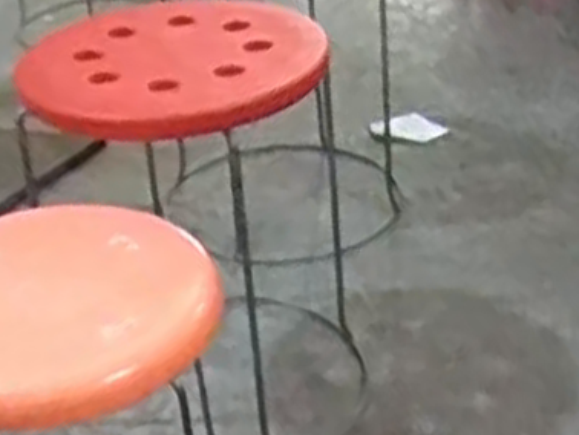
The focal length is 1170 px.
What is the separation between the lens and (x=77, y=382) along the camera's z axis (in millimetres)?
894

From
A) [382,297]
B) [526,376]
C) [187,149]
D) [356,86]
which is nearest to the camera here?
[526,376]

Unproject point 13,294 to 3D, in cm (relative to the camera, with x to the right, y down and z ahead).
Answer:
(-22.7, 6.4, 96.4)

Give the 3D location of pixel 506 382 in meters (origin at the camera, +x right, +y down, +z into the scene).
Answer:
(0.250, 0.190, 1.341)

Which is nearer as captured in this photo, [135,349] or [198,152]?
[135,349]

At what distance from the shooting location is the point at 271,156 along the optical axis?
180.6 centimetres

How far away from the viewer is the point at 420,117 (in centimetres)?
193.1

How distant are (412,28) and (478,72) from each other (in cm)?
28.1

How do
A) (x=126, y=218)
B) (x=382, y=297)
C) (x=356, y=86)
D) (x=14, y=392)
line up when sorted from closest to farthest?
(x=14, y=392), (x=126, y=218), (x=382, y=297), (x=356, y=86)

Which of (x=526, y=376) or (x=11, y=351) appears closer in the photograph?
(x=11, y=351)

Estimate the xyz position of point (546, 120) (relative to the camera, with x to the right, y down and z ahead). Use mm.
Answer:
(437, -166, 1981)

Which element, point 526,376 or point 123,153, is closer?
point 526,376

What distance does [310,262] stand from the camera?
1592 millimetres

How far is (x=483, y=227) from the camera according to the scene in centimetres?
164.3

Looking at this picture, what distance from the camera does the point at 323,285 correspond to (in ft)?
5.029

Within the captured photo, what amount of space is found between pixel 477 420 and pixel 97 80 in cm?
55.0

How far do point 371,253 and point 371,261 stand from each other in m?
0.016

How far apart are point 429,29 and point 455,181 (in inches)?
29.69

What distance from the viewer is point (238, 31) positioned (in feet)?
3.885

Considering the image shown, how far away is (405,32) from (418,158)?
0.662 meters

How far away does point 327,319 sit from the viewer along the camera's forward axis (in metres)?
1.470

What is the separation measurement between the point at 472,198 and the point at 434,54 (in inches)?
26.51

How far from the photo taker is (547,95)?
205.9 centimetres
